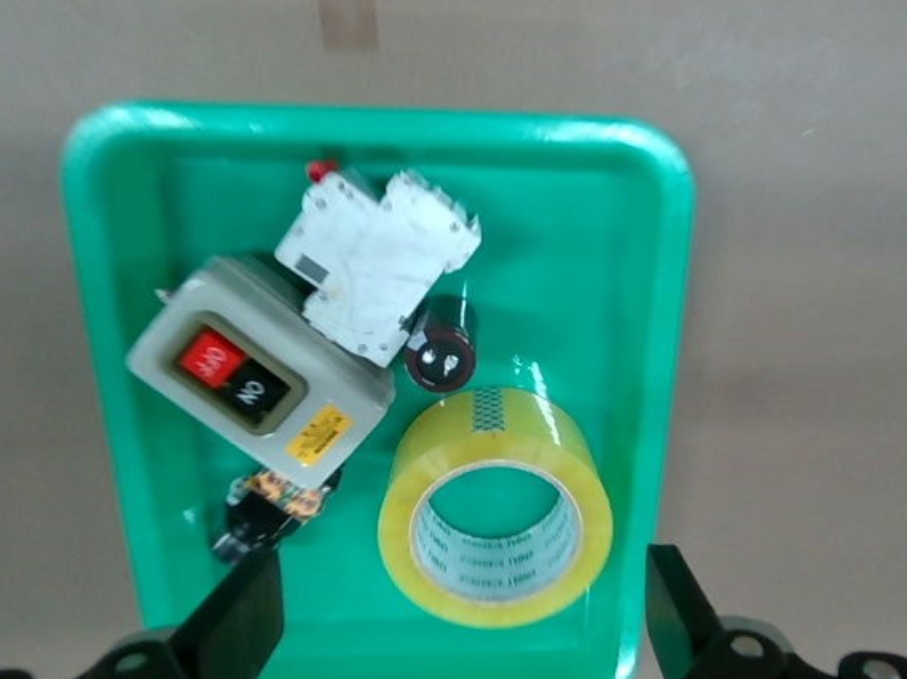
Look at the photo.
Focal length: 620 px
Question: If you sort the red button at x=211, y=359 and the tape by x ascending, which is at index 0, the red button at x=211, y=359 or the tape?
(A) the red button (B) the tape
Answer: A

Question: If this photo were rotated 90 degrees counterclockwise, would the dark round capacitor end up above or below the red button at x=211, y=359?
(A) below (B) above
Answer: B

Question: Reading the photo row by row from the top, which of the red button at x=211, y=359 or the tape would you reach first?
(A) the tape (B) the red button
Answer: B

